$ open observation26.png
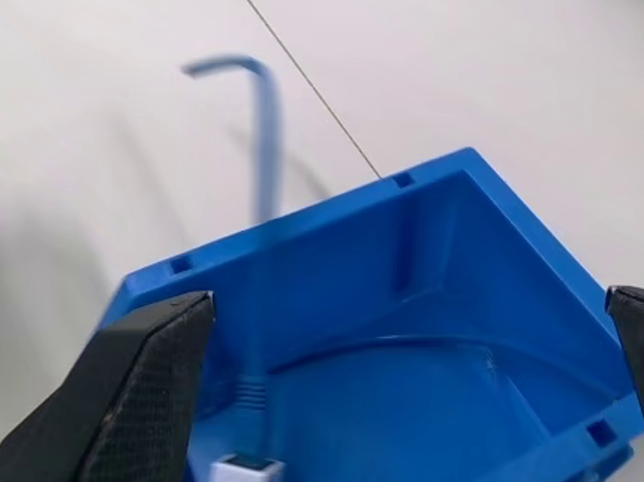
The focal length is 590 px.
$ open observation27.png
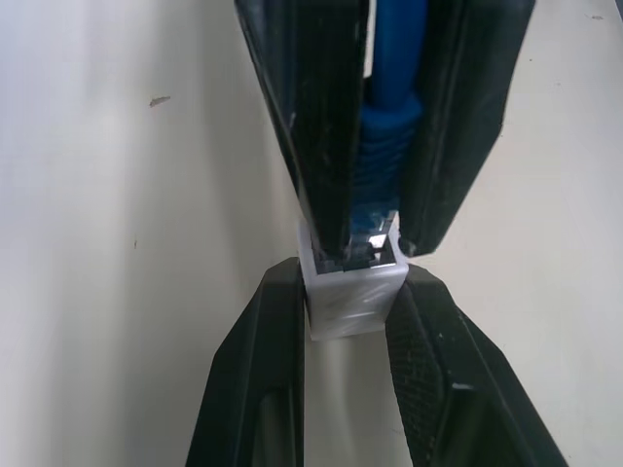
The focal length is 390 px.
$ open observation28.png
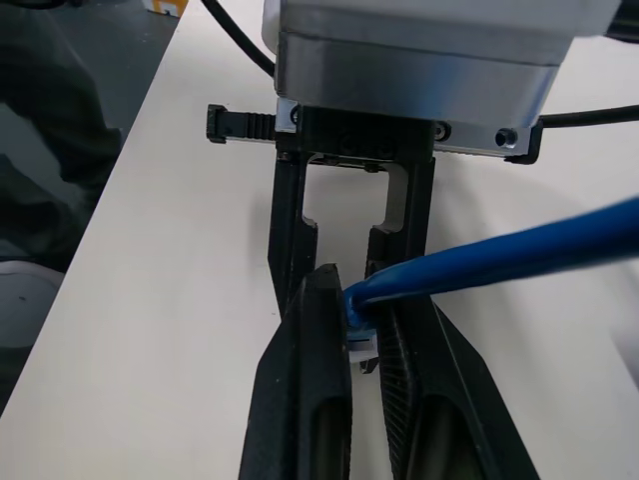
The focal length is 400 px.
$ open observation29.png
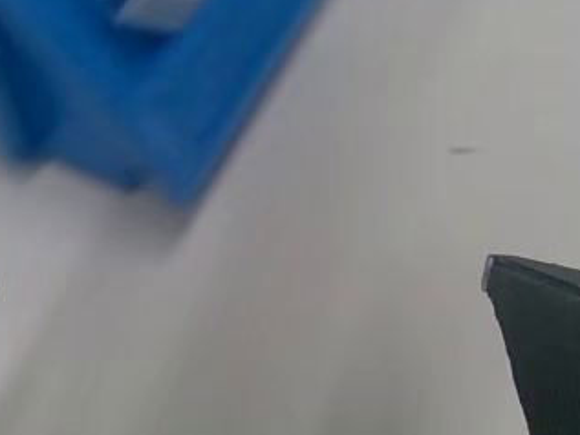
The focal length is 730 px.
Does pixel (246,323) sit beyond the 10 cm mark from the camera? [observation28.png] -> yes
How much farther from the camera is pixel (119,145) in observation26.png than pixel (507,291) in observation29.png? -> 25.6 cm
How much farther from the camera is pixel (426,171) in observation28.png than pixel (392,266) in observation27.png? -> 3.8 cm
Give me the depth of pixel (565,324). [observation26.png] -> about 19.9 cm
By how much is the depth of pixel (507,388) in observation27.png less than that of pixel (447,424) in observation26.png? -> 17.6 cm
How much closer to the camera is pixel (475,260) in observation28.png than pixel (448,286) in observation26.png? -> 20.6 cm
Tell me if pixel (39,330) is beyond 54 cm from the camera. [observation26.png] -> no
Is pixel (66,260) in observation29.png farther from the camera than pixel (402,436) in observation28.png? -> yes
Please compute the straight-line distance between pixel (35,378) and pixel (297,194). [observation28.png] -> about 11.8 cm
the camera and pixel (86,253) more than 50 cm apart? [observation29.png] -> no
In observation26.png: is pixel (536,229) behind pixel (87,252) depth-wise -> no
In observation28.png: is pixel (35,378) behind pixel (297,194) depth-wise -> yes
